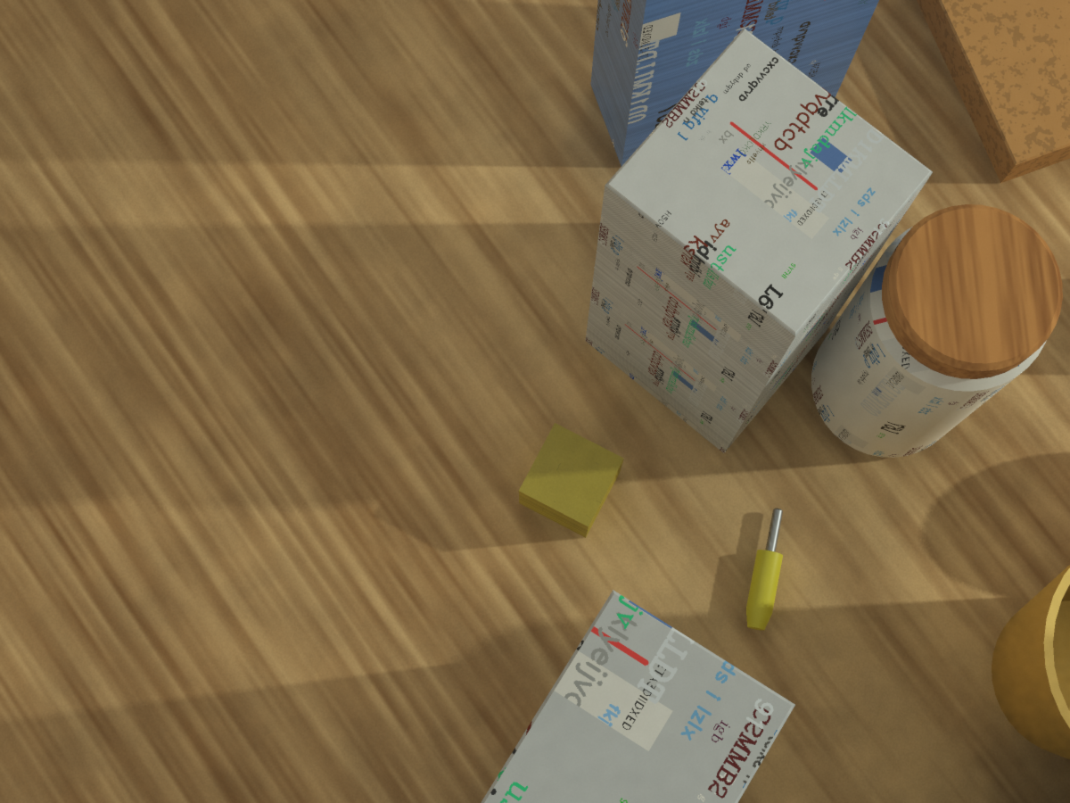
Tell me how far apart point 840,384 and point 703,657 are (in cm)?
20.1

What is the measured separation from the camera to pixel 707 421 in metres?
0.630

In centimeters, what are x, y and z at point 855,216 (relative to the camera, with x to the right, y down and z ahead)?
(9.6, -5.6, 48.4)

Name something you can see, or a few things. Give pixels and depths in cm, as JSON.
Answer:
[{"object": "cube", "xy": [570, 480], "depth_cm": 62.1}, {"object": "box", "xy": [740, 236], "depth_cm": 48.2}]

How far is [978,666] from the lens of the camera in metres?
0.635

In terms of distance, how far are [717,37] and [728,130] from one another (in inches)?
4.11

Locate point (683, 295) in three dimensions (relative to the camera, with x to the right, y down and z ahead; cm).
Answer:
(4.8, -3.4, 52.1)

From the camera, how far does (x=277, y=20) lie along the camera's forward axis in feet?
2.283

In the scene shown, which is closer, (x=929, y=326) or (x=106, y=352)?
(x=929, y=326)

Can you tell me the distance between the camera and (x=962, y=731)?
0.630 metres

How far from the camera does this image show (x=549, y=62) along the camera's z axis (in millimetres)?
692

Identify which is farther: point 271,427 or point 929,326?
point 271,427

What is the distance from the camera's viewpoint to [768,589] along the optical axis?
63.2 centimetres

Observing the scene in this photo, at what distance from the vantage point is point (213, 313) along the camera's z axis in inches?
26.24

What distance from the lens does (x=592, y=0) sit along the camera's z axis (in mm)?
698

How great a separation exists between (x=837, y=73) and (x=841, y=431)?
14.7 cm

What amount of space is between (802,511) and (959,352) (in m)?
0.148

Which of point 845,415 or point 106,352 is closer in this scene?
point 845,415
